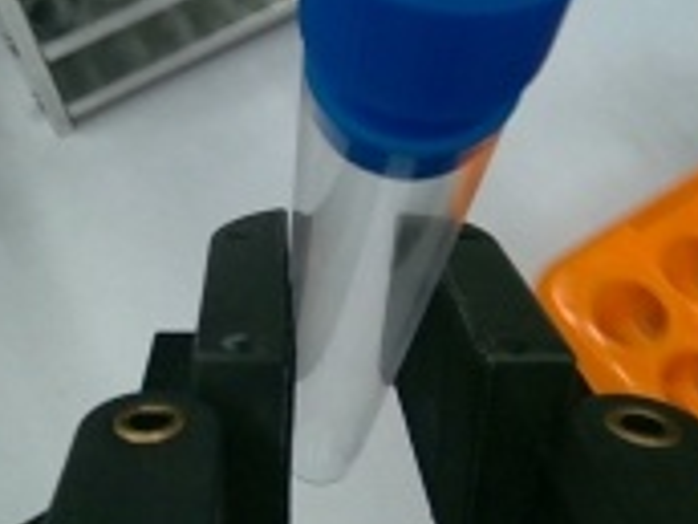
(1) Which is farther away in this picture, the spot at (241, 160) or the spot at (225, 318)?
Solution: the spot at (241, 160)
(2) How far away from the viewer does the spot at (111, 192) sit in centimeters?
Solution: 29.7 centimeters
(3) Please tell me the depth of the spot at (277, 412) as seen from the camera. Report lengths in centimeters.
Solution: 7.5 centimeters
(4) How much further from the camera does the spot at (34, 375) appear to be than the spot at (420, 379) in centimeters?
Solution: 16.9 centimeters
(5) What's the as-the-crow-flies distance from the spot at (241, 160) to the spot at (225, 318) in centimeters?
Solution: 22.9 centimeters
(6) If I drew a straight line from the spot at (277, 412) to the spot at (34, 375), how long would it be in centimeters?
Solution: 21.0 centimeters
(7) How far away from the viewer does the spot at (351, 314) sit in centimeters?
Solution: 7.6 centimeters
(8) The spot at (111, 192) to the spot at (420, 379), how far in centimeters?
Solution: 22.5 centimeters
